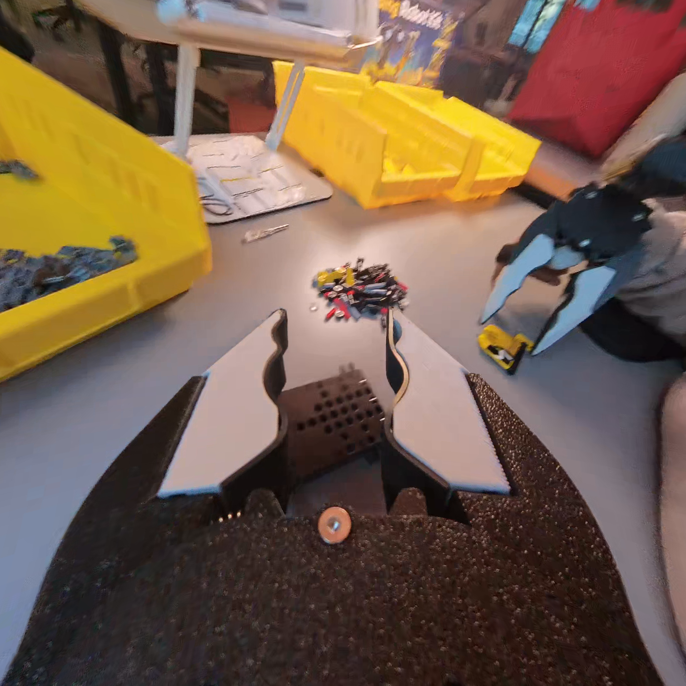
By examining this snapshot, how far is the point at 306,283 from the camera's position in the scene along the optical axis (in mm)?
307

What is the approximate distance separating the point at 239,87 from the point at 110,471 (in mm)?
3175

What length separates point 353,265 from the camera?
0.349 metres

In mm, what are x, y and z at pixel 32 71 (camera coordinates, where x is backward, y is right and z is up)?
(-229, -247, 216)

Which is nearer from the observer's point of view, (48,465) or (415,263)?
(48,465)

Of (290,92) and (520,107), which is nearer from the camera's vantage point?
(290,92)

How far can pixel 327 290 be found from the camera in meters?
0.302

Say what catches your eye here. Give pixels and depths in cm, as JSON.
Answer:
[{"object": "grey table", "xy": [427, 237], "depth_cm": 43.6}, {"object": "black perforated block", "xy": [334, 416], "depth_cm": 19.7}]

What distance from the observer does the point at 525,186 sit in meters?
0.668

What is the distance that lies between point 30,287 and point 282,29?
0.304 meters

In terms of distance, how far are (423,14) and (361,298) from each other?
636 millimetres

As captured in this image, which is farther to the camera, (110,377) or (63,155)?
(63,155)

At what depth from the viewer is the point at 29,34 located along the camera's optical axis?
2.465 meters

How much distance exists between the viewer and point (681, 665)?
172 mm

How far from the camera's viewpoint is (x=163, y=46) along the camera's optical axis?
1424 mm

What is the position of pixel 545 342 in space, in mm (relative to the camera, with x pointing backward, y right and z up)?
(-296, 209, 0)

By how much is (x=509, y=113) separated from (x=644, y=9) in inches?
11.83

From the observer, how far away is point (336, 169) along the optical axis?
460 mm
